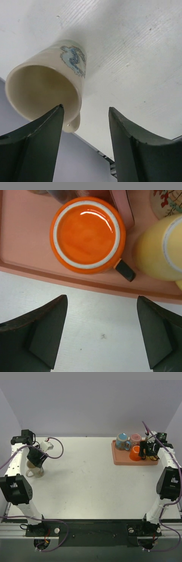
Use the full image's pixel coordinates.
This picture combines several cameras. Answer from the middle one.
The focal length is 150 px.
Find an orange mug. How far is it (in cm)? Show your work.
Position in the image: (87, 233)
Edge pixels: (50, 229), (124, 241)
Size in pixels = √((124 − 50)² + (241 − 229)²) = 75 px
Physical size ≈ 7.9 cm
Distance = focal length × physical size ÷ size in pixels = 150 × 7.9 ÷ 75 = 15.8 cm
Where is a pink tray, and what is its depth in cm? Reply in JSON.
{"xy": [19, 247], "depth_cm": 24.6}
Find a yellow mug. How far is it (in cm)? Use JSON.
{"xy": [181, 247], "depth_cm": 13.5}
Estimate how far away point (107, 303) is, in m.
0.268
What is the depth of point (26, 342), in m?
0.072
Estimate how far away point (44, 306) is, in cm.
10.9
